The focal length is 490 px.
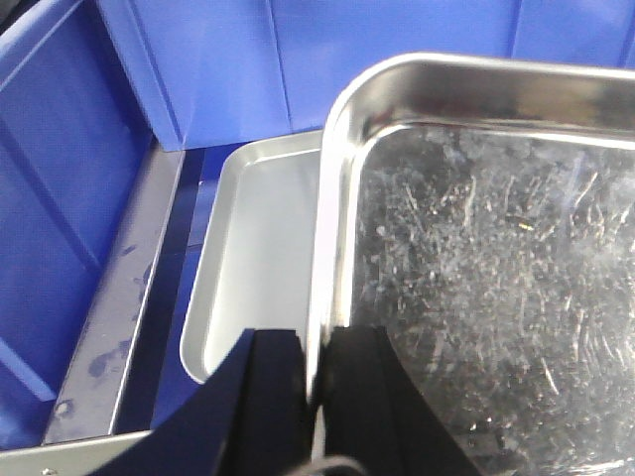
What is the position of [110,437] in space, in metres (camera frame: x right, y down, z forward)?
(-0.104, 0.118, 0.262)

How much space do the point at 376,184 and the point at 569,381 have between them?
0.09m

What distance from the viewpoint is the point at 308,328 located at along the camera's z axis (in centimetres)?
11.2

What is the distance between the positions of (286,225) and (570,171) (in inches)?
9.45

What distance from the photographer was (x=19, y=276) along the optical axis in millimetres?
279

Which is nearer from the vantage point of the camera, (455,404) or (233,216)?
(455,404)

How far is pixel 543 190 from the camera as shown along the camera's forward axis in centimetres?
17.7

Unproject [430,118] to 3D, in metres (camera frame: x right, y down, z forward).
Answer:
(0.045, -0.036, 0.179)

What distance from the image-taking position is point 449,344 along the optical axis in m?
0.16

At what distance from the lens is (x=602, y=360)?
0.16 metres

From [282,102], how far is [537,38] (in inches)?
9.01

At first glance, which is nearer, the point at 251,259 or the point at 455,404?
the point at 455,404

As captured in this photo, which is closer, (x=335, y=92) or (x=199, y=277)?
(x=199, y=277)

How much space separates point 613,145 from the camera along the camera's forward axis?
18.3 cm

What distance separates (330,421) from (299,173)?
0.36m

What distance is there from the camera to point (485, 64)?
0.519ft

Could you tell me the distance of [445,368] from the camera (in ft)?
0.51

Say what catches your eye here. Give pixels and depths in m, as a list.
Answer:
- scratched silver tray [476,279]: 0.167 m
